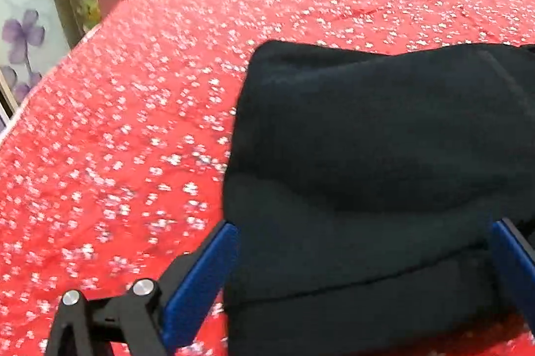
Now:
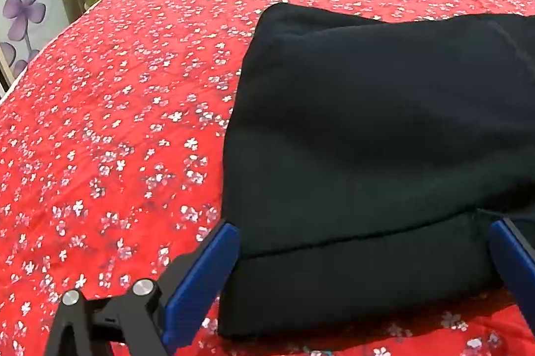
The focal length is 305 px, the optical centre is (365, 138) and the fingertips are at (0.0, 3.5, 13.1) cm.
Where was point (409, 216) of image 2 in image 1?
[400, 261]
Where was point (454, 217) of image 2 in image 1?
[443, 261]
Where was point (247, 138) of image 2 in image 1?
[243, 184]
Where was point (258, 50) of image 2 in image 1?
[248, 95]
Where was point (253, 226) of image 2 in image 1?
[250, 273]
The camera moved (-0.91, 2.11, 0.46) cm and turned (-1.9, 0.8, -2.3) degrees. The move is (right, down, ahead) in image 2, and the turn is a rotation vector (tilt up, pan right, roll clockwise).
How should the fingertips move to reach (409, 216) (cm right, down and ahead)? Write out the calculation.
In image 1: (400, 261)
Lens distortion: too large to triangulate
Depth ≈ 12.1 cm
Right of the camera = (x − centre x) × depth / focal length = (409 − 365) × 12.1 / 305 = 1.7 cm
Down from the camera = (y − centre y) × depth / focal length = (216 − 138) × 12.1 / 305 = 3.1 cm
Offset = (right, down, depth) − fingertips = (1.7, 3.1, 12.1) − (0.0, 3.5, 13.1) = (1.7, -0.4, -1.0) cm
Between the fingers? yes
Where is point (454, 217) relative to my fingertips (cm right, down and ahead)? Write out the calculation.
In image 1: (443, 261)
Lens distortion: too large to triangulate
Depth ≈ 12.0 cm
Right of the camera ≈ 3.7 cm
Down from the camera ≈ 3.3 cm
Offset = (right, down, depth) − fingertips = (3.7, 3.3, 12.0) − (0.0, 3.5, 13.1) = (3.7, -0.2, -1.1) cm
Between the fingers? maybe
